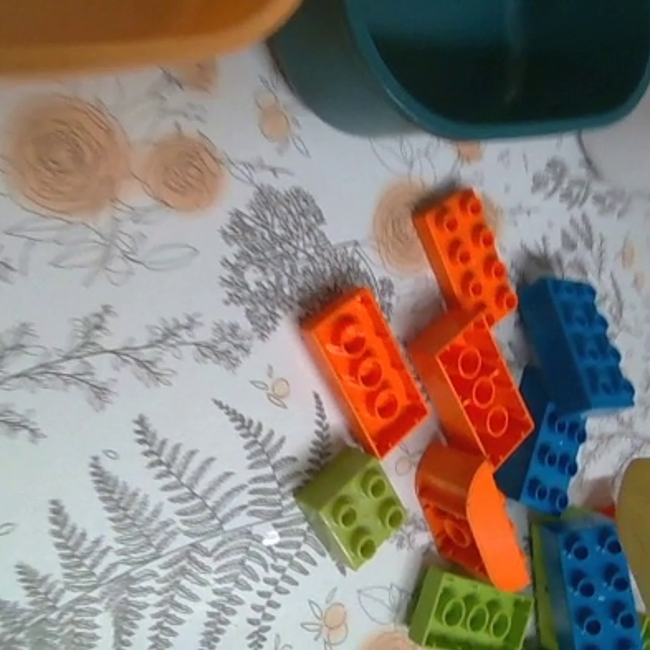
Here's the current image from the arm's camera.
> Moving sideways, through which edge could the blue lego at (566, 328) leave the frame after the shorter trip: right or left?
right
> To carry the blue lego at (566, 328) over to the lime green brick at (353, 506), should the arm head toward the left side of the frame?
yes
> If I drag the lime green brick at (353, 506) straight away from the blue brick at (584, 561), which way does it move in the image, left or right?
left
